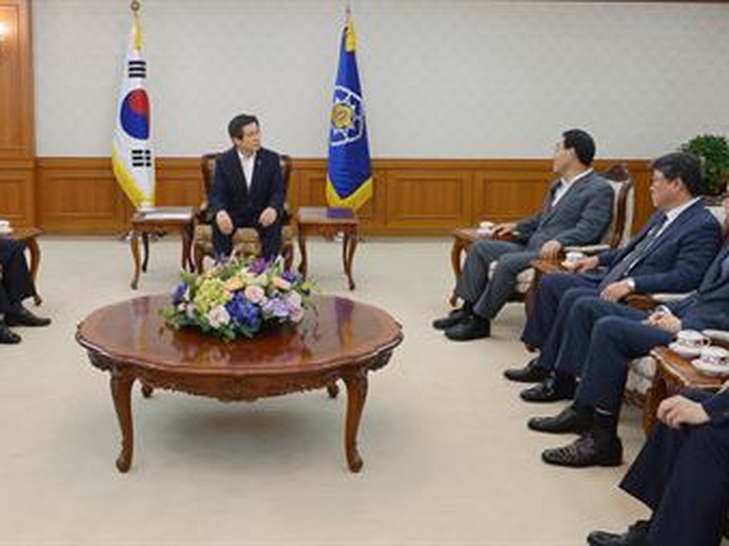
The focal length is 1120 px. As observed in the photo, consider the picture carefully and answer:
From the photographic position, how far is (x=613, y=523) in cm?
389

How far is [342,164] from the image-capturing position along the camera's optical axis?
10182mm

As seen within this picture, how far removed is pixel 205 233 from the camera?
25.6 feet

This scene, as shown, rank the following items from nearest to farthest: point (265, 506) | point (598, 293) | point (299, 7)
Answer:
point (265, 506)
point (598, 293)
point (299, 7)

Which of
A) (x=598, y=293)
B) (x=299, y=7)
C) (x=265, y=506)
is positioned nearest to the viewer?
(x=265, y=506)

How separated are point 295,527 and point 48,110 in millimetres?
7523

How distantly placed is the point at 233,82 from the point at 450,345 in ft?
15.8

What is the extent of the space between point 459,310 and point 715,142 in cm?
440

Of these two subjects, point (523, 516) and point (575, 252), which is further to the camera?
point (575, 252)

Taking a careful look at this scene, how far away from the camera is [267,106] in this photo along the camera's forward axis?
1045cm

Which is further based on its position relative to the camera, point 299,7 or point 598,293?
point 299,7

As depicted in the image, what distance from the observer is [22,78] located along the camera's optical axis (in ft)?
32.8

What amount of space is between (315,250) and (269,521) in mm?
6214

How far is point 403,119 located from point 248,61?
1.56m

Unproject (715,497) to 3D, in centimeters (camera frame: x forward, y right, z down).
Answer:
(316, 95, 61)

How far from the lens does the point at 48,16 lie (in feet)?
33.2

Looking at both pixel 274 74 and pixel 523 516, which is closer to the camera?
pixel 523 516

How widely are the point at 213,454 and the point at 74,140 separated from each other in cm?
666

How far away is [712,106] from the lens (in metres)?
11.0

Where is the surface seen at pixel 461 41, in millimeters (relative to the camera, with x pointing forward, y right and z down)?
(10578, 896, -2162)

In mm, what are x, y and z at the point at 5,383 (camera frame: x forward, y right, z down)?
(5354, -1767, 547)

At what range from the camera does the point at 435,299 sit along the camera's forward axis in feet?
25.6

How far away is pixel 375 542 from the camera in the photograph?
11.9ft
